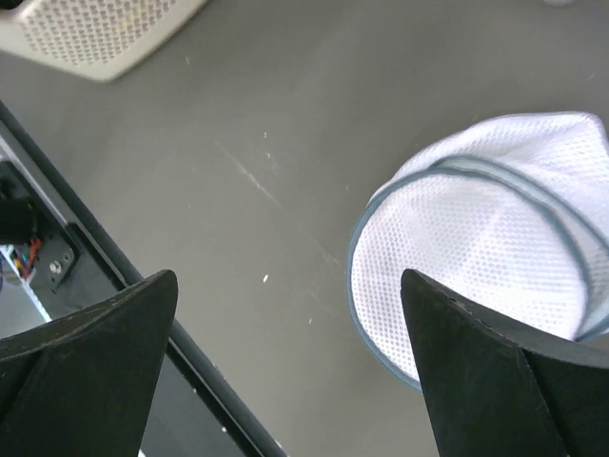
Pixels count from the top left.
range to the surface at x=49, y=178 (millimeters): 520
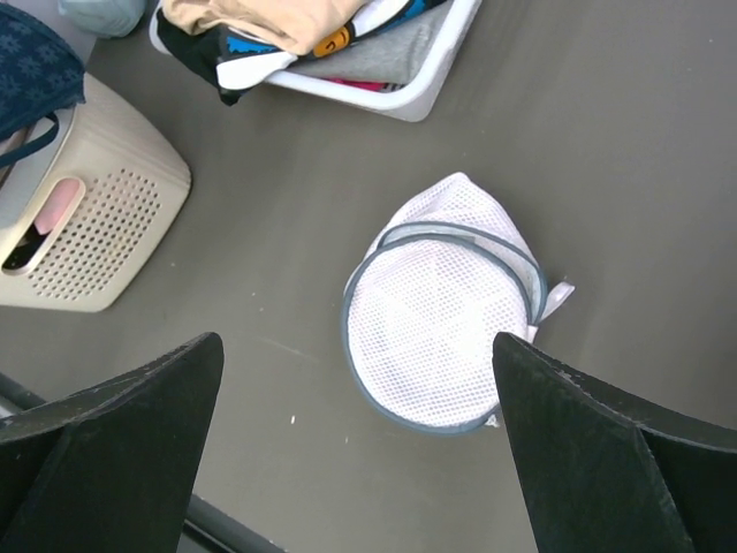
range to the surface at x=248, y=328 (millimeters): 498
